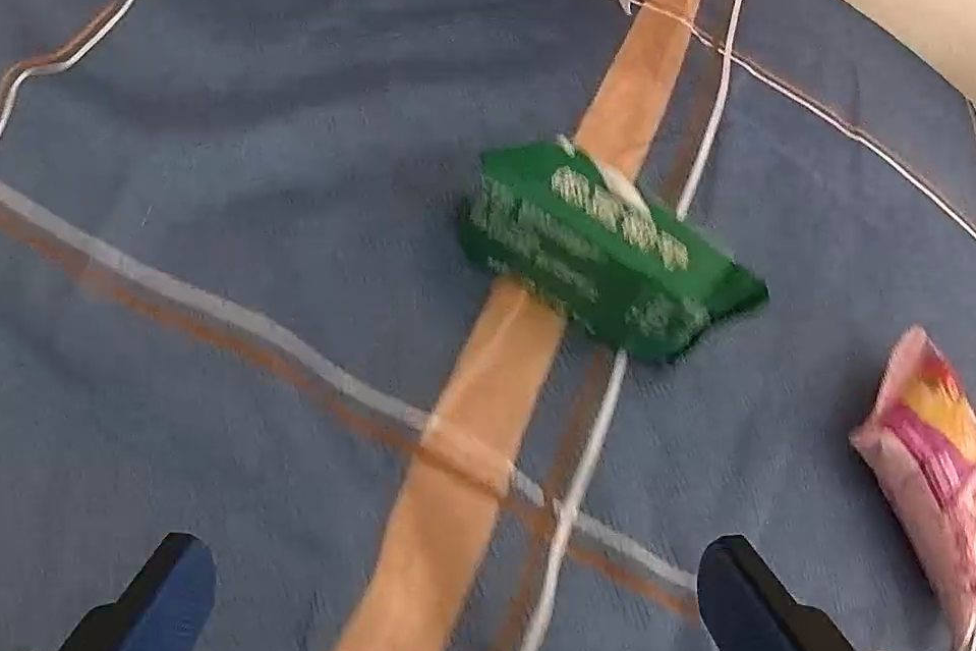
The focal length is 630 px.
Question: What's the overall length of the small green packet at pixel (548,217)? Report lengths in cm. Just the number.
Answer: 6.9

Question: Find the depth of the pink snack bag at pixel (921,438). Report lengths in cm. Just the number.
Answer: 16.0

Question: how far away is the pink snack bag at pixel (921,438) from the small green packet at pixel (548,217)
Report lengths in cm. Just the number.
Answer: 14.2

